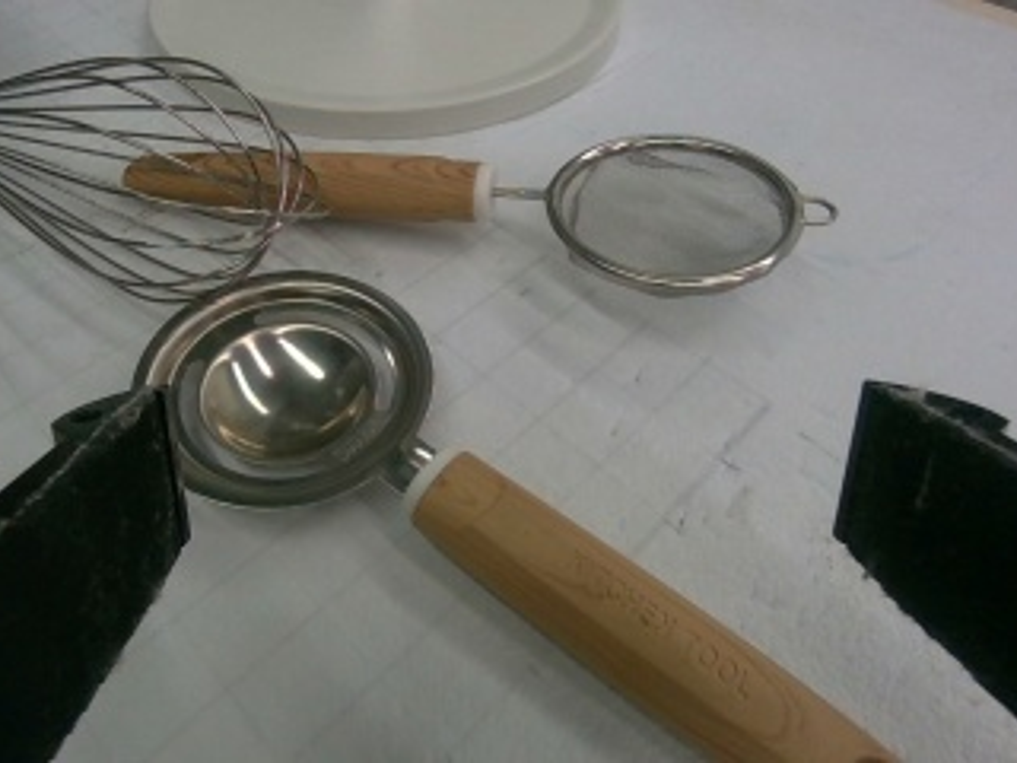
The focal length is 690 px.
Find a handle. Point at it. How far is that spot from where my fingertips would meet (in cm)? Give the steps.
Where the fingertips would meet: at (490, 432), depth: about 11.2 cm
Handle: at (653, 643), depth: about 12.3 cm
Forward = object depth - fingertip depth = 12.3 - 11.2 = 1.1 cm
Right of the fingertips: about 3.0 cm
Down from the fingertips: about 3.9 cm
Distance = sqrt(forward^2 + right^2 + down^2) = sqrt(1.1^2 + 3.0^2 + 3.9^2) = 5.0 cm
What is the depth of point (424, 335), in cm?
17.3
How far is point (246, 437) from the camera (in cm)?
15.9
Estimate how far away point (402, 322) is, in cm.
17.7
